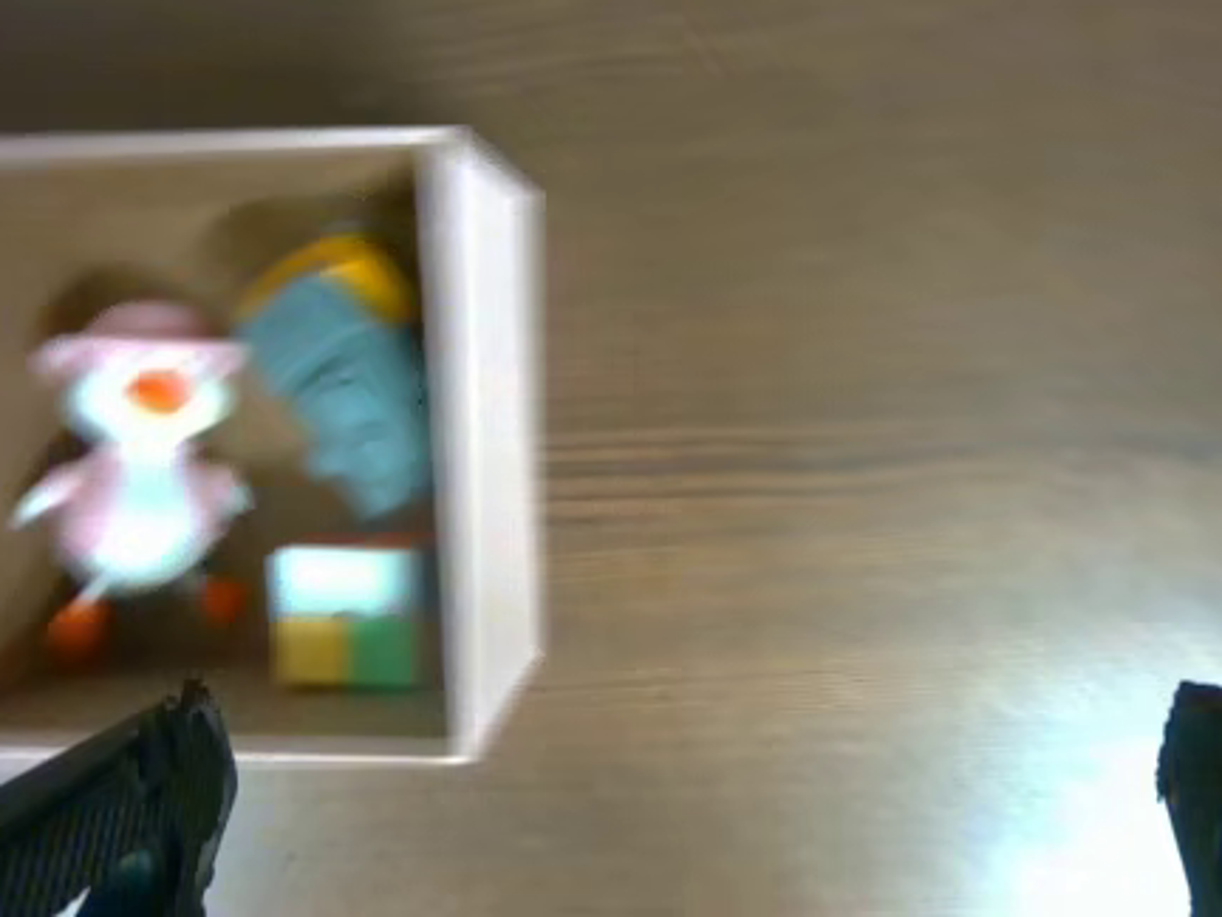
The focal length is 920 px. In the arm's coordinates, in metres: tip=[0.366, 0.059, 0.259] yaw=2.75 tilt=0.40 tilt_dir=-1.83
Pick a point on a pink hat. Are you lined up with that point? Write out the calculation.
Pink hat: pixel (137, 326)
Where the gripper would land: (715, 470)
Gap right in the image ≈ -0.211 m
Gap up in the image ≈ 0.055 m
Image right, in the arm's axes = (cos(yaw), sin(yaw)) = (cos(2.75), sin(2.75)) = (-0.924, 0.382)
Image up, in the arm's axes = (-sin(yaw), cos(yaw)) = (-0.382, -0.924)
Move = gap right × image right + gap up × image up = -0.211 × (-0.924, 0.382) + 0.055 × (-0.382, -0.924) = (0.174, -0.131) m
New position = tip + move = (0.366, 0.059) + (0.174, -0.131) = (0.540, -0.072) m
Distance to move = √(0.174² + (-0.131)²) = 0.218 m
Lined up (within 0.02 m)? 0.218 ≥ 0.02, so no
